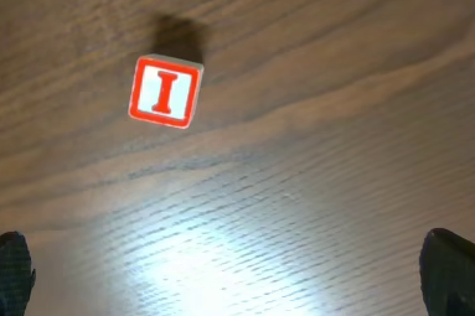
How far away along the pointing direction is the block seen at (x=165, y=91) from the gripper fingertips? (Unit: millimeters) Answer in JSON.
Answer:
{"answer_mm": 106}
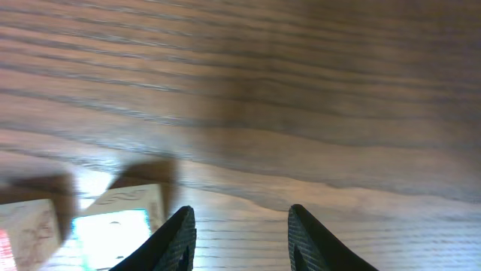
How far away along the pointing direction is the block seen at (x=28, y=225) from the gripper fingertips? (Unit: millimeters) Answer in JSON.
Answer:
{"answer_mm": 10}
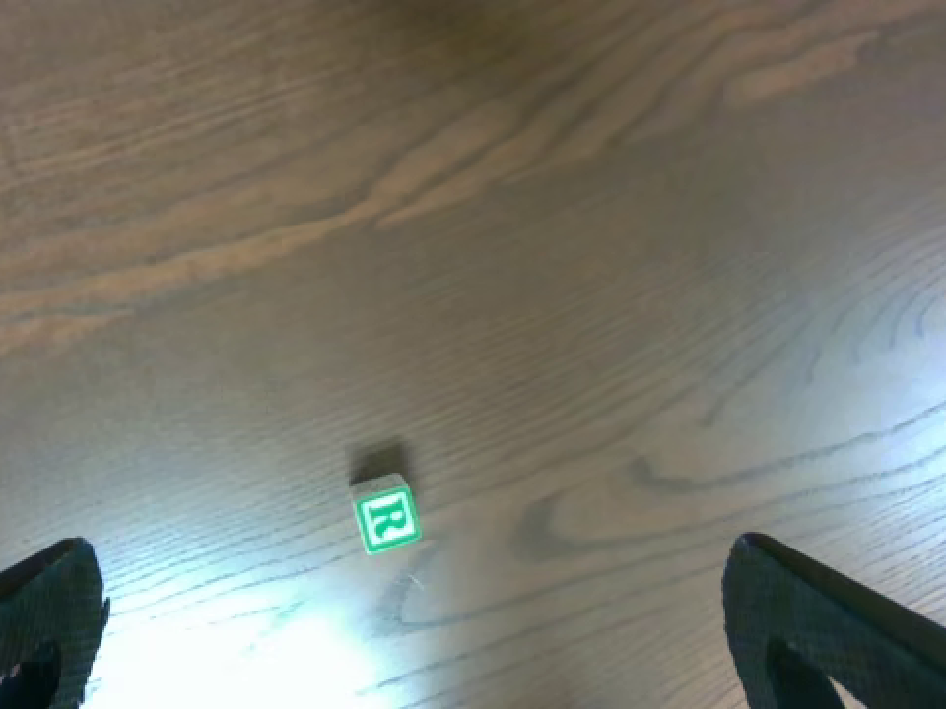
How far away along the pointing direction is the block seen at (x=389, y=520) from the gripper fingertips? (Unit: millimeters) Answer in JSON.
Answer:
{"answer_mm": 194}
